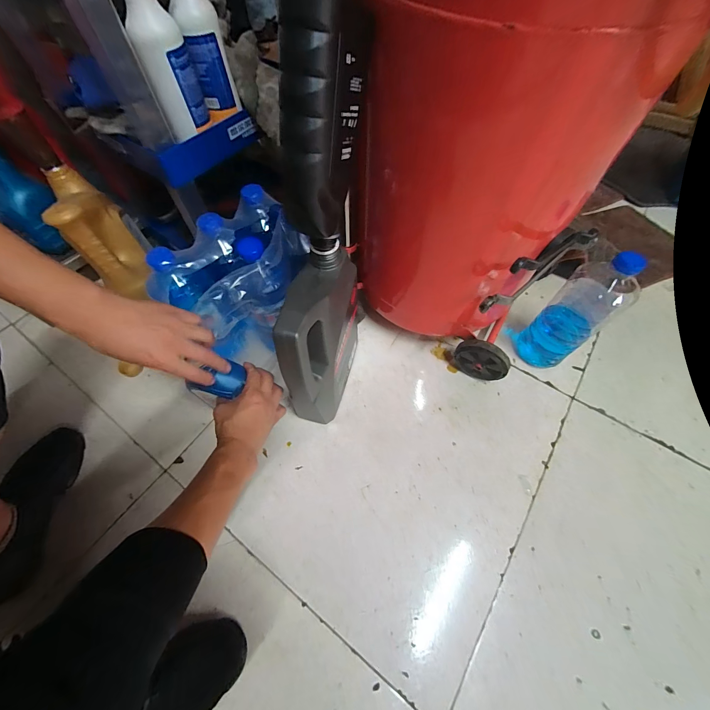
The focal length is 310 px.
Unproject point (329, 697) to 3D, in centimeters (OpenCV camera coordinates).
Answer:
(-3.6, 49.7, 44.4)

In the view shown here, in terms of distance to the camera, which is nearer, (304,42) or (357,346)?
(304,42)

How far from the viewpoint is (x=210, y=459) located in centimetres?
39.3

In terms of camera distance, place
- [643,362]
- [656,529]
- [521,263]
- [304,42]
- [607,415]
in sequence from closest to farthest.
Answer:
[304,42] → [521,263] → [656,529] → [607,415] → [643,362]

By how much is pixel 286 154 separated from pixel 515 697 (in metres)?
0.782

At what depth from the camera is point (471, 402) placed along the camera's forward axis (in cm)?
66.2

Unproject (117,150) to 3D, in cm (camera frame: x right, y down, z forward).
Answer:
(-41.3, -35.5, 53.2)

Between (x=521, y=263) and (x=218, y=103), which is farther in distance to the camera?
(x=218, y=103)

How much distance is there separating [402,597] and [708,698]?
0.460 m

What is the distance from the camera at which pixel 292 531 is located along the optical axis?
1.779 ft

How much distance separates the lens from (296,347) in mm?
402

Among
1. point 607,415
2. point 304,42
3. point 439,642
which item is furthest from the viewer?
point 607,415

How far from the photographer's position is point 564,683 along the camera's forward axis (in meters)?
0.457

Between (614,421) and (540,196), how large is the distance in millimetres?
533

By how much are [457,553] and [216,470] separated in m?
0.431

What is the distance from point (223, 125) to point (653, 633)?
1.089 m

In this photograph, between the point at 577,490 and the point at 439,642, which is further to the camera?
the point at 577,490

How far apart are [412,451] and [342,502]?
16.5cm

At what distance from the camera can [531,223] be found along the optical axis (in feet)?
1.441

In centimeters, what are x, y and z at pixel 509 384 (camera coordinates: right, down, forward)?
(34.6, 6.7, 68.7)

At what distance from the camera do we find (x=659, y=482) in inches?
23.84

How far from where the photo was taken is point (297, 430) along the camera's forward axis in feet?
2.061

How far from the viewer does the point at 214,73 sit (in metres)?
0.484
